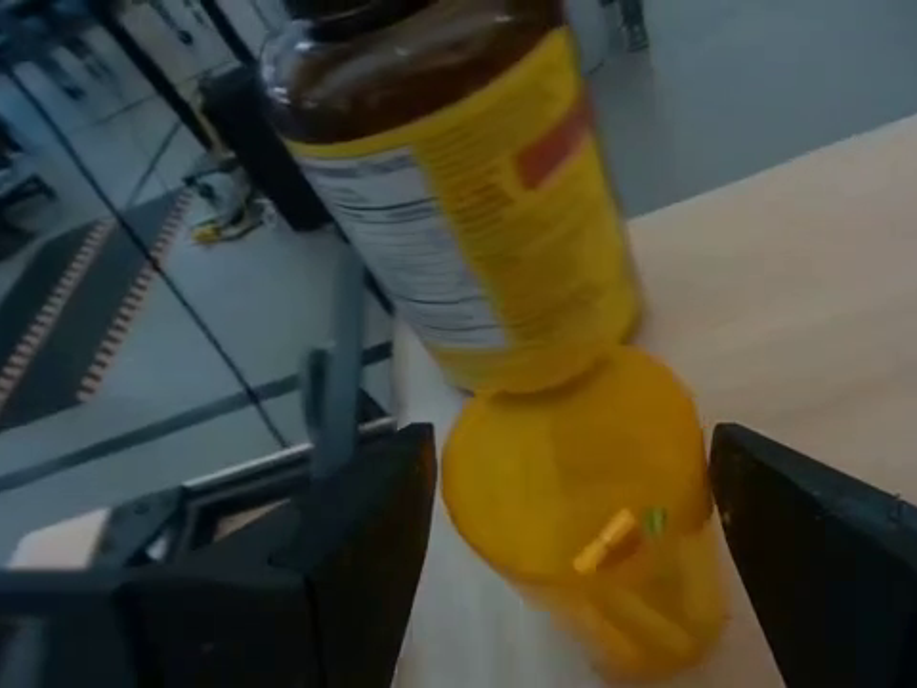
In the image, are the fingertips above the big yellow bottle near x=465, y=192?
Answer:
No.
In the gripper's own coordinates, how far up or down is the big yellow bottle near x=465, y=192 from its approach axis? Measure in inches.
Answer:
1.7 in up.
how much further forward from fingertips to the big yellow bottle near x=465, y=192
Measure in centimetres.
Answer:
4.0 cm.
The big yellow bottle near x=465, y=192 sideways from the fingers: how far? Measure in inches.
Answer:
0.9 in left.
